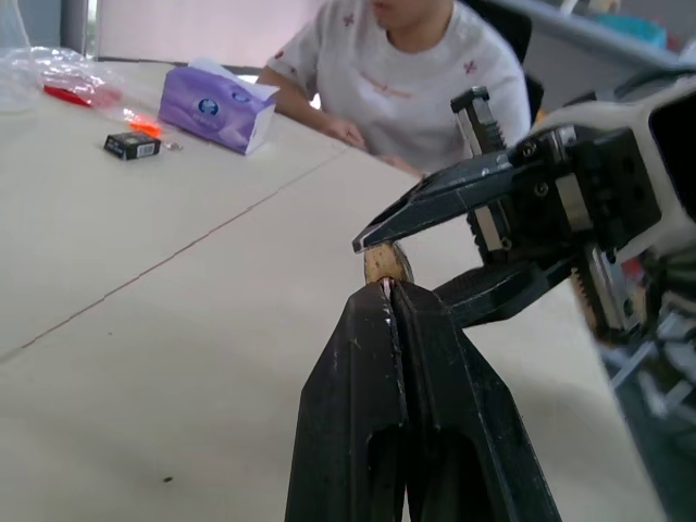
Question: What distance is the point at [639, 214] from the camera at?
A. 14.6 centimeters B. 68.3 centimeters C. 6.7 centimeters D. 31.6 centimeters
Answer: A. 14.6 centimeters

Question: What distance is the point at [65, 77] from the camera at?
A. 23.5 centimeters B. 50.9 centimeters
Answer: B. 50.9 centimeters

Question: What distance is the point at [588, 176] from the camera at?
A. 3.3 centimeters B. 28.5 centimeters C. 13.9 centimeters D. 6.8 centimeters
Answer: C. 13.9 centimeters

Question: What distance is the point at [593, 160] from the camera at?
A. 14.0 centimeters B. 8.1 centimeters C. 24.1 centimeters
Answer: A. 14.0 centimeters

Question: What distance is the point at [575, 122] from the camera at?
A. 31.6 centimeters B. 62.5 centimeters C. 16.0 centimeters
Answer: C. 16.0 centimeters

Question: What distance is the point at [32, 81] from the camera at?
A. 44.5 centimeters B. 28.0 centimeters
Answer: A. 44.5 centimeters

